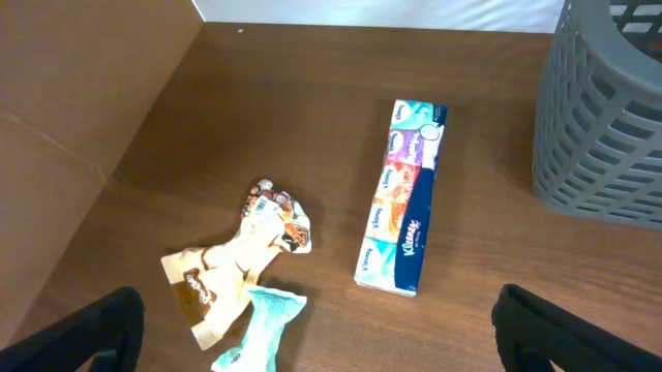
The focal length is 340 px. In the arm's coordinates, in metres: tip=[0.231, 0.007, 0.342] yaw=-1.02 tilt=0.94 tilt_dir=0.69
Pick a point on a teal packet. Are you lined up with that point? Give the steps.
Teal packet: at (279, 305)
Where the gripper would land, going straight down: (387, 346)
Offset right in the picture ~ -0.127 m
Offset up in the picture ~ 0.045 m
Picture right, in the arm's axes = (cos(yaw), sin(yaw)) = (cos(-1.02), sin(-1.02)) = (0.523, -0.852)
Picture up, in the arm's axes = (-sin(yaw), cos(yaw)) = (0.852, 0.523)
Move = offset right * picture right + offset up * picture up = -0.127 * (0.523, -0.852) + 0.045 * (0.852, 0.523) = (-0.028, 0.132) m
Target = tip + move = (0.231, 0.007) + (-0.028, 0.132) = (0.203, 0.139) m
Distance to move = sqrt((-0.028)**2 + 0.132**2) = 0.135 m
Lined up (within 0.02 m)? 0.135 >= 0.02, so no
